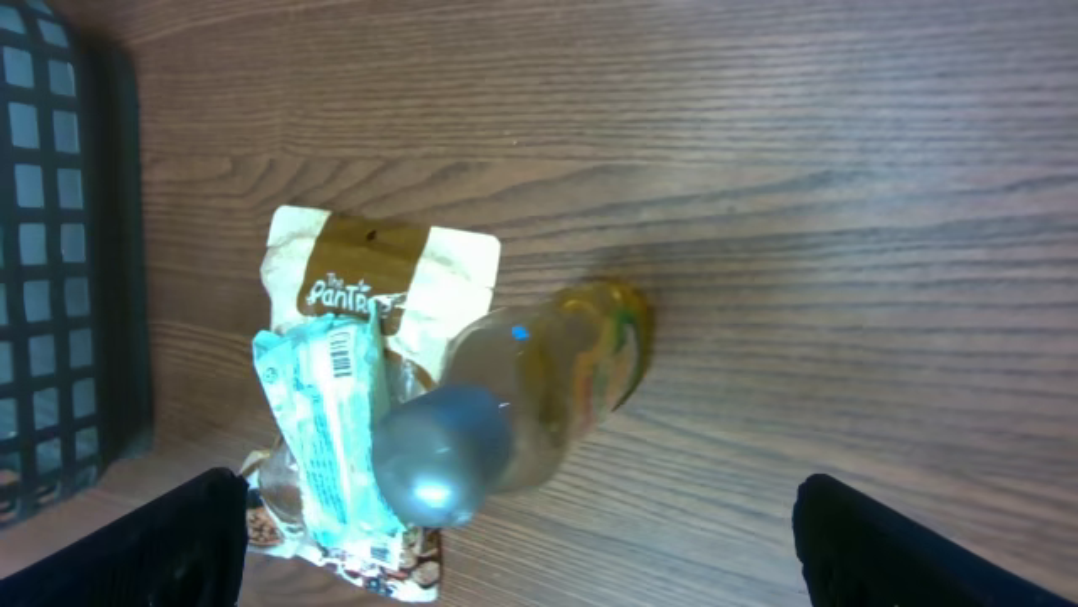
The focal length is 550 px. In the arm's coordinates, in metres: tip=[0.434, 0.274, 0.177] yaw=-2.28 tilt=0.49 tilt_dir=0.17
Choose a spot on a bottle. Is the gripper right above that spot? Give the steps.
Bottle: at (544, 361)
Going straight down, the gripper lands at: (681, 331)
Gap right in the picture ≈ -0.024 m
Gap up in the picture ≈ 0.008 m, ignoring height (the point only appears below the landing spot because of the viewpoint)
Picture right, in the arm's axes = (cos(yaw), sin(yaw)) = (cos(-2.28), sin(-2.28)) = (-0.651, -0.759)
Picture up, in the arm's axes = (-sin(yaw), cos(yaw)) = (0.759, -0.651)
Move = gap right × picture right + gap up × picture up = -0.024 × (-0.651, -0.759) + 0.008 × (0.759, -0.651) = (0.022, 0.013) m
Goal = tip + move = (0.434, 0.274) + (0.022, 0.013) = (0.456, 0.287) m
Length of the move = √(0.022² + 0.013²) = 0.026 m
Lined up (within 0.02 m)? 0.026 ≥ 0.02, so no
